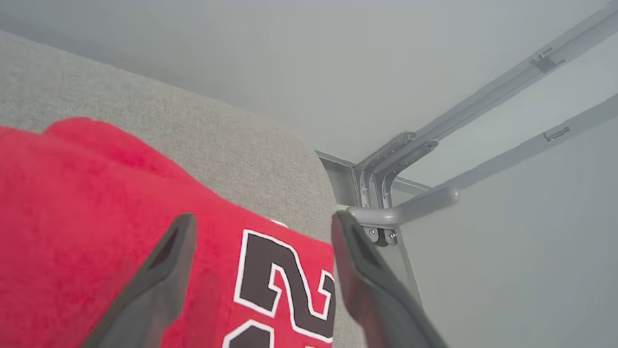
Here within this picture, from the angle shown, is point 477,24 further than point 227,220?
Yes

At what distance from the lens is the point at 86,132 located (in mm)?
166

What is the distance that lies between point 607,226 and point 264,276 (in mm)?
554

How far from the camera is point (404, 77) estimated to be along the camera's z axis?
25.19 inches

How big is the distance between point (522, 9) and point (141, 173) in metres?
0.598

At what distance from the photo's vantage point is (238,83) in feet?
1.940

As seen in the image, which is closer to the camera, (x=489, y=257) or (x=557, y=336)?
(x=557, y=336)

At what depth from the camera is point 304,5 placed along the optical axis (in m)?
0.482

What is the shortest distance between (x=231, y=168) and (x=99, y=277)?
154mm

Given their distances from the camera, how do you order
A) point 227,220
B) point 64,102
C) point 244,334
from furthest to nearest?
point 64,102 > point 227,220 > point 244,334

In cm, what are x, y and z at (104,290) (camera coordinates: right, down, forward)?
(-8.5, 4.9, 13.0)

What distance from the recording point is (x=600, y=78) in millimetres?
574

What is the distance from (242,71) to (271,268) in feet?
1.543

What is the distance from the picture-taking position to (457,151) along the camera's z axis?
29.94 inches

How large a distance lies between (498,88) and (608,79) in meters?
0.153

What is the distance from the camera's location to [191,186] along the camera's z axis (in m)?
0.185

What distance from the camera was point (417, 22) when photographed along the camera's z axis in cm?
53.3

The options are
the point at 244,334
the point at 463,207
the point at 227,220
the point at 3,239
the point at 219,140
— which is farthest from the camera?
the point at 463,207

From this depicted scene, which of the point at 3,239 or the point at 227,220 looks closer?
the point at 3,239

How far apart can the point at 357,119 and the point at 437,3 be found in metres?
0.286

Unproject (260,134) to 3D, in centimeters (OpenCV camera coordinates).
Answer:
(-4.8, -3.9, 32.6)

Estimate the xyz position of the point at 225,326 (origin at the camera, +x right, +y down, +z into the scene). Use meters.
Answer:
(-0.038, 0.070, 0.151)

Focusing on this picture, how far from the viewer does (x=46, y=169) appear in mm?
135
